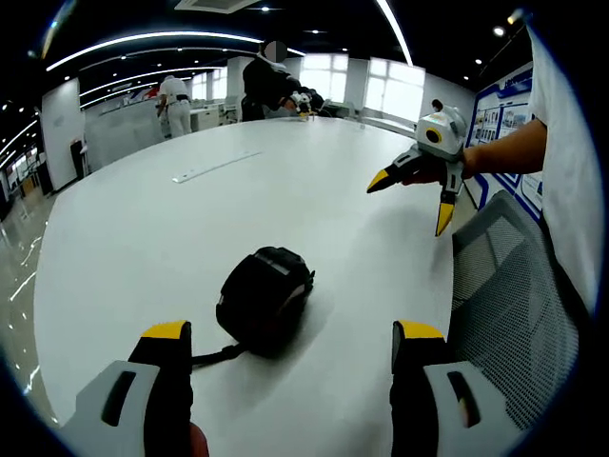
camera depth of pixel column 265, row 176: 18.0 in
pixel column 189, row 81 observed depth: 174.8 in
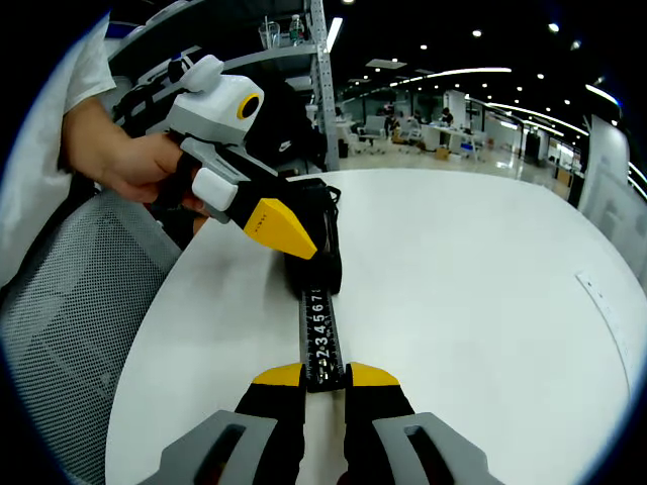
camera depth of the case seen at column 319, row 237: 6.9 in
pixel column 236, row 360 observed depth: 5.7 in
